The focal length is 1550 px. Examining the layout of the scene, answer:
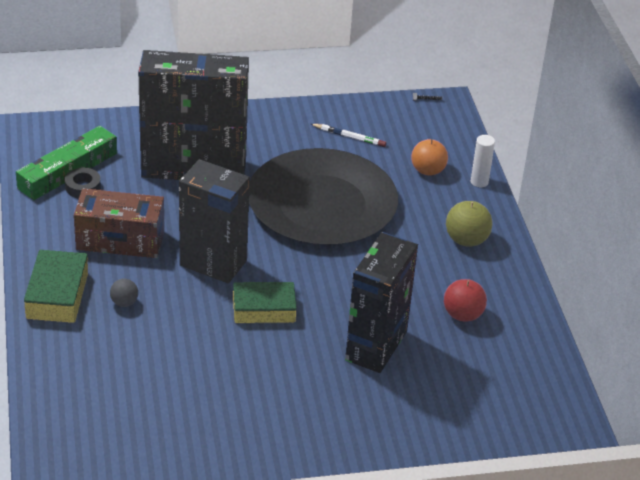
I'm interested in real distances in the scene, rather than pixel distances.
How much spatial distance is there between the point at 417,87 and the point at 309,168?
1859 millimetres

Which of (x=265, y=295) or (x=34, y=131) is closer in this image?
(x=265, y=295)

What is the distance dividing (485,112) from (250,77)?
672mm

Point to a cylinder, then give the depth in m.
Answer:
(482,160), 2.567 m

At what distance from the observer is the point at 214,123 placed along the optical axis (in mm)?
2496

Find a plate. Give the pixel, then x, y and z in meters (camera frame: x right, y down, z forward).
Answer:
[323,196], at (0.006, -0.072, 2.559)

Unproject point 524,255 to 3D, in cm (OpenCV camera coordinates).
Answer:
(32.7, 2.5, 248.1)

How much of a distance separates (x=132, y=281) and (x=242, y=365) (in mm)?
219

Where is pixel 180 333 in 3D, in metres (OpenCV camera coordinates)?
(-0.207, 0.139, 2.305)

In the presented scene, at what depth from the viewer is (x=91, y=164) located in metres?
2.582

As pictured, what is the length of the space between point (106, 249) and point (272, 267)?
0.261 metres

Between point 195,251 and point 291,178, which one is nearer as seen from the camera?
point 195,251

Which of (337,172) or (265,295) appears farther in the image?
(337,172)

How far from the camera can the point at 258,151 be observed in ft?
8.684

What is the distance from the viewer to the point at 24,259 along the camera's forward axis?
7.903 feet

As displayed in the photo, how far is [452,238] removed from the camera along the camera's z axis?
97.26 inches

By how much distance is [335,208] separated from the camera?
253.7cm

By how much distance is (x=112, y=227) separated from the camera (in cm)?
239.3

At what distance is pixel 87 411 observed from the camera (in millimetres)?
2178
